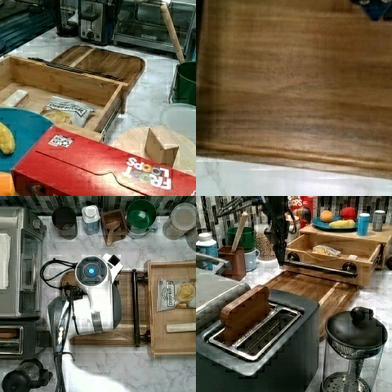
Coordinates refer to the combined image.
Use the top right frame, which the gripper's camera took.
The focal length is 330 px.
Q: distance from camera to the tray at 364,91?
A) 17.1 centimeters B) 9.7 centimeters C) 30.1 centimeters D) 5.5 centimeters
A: C) 30.1 centimeters
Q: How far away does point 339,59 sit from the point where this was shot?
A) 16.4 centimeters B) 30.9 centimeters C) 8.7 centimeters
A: B) 30.9 centimeters
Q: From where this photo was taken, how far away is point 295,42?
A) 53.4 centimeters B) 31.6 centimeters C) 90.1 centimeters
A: B) 31.6 centimeters
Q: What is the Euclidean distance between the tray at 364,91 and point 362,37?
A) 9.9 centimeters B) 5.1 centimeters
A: B) 5.1 centimeters
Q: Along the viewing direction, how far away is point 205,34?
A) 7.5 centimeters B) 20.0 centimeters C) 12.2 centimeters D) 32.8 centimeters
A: D) 32.8 centimeters
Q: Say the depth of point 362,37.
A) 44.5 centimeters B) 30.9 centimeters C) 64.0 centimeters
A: B) 30.9 centimeters
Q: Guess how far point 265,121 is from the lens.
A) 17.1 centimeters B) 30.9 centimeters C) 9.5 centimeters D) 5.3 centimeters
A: B) 30.9 centimeters
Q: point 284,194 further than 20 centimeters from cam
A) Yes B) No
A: A) Yes
